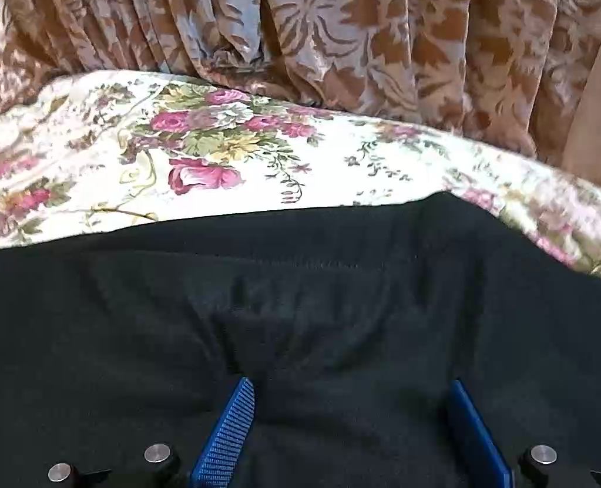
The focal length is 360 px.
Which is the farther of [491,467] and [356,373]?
[356,373]

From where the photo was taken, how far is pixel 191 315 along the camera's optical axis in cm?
12.3

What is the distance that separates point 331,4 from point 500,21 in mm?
197

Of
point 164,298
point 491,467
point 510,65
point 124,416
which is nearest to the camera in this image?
point 491,467

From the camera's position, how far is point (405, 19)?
0.352 m

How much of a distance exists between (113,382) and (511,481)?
119 millimetres

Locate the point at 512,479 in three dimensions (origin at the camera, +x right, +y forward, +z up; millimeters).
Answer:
(43, 54, -49)

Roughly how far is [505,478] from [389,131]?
34.9cm

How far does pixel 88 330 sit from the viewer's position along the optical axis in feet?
0.385

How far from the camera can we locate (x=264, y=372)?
112 millimetres

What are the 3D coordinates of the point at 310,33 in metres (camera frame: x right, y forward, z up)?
(0.003, 0.376, 0.248)

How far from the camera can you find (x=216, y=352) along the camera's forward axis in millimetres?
116

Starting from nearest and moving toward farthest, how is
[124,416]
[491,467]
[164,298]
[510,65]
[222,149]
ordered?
[491,467], [124,416], [164,298], [222,149], [510,65]

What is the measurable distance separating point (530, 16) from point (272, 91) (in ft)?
1.073

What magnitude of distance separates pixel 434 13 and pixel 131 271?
1.336 ft

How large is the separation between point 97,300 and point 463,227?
153 mm

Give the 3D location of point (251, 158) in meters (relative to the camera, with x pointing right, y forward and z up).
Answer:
(-0.040, 0.279, 0.067)

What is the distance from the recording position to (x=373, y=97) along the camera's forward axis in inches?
17.04

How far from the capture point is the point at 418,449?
0.291 ft

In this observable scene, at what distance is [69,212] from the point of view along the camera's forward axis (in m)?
0.212

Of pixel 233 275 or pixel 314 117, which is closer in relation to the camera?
pixel 233 275

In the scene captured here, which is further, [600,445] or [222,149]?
[222,149]

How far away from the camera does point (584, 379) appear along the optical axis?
10.0cm
